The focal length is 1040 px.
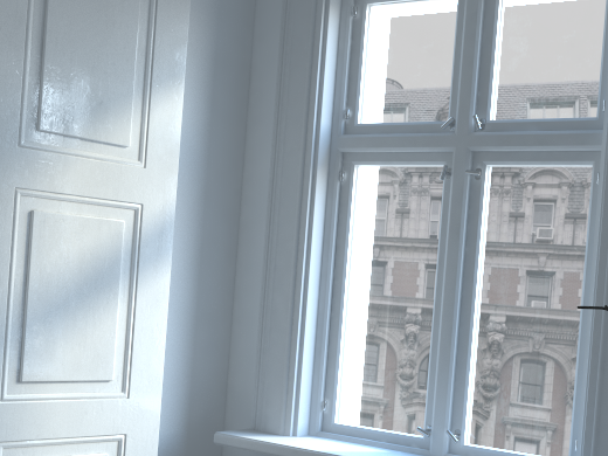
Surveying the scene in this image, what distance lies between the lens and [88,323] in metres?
3.17

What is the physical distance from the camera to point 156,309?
10.9ft

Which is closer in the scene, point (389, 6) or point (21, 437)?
point (21, 437)

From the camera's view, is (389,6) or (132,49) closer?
(132,49)

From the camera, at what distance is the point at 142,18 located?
3300mm

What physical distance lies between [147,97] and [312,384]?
112 cm

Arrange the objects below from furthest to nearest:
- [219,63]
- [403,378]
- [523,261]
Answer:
[219,63] > [403,378] > [523,261]

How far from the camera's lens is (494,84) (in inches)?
131

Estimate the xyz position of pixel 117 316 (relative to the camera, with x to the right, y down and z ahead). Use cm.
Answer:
(-57, 27, 324)

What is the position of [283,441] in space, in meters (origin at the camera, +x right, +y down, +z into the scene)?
(-0.07, 0.71, 3.44)

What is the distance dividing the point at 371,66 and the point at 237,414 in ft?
4.39

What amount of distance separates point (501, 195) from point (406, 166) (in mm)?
381

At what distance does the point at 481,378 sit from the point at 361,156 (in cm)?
89

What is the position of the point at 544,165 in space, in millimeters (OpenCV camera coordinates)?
(750, -197, 3213)

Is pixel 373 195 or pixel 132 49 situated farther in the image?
pixel 373 195

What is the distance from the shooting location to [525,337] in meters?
3.19

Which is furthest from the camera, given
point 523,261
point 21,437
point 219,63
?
point 219,63

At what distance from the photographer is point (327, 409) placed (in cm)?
361

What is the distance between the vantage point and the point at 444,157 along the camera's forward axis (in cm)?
341

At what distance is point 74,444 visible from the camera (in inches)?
124

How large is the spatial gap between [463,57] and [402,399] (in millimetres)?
1143

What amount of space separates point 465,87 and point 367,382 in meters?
1.05

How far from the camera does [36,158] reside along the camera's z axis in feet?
10.0
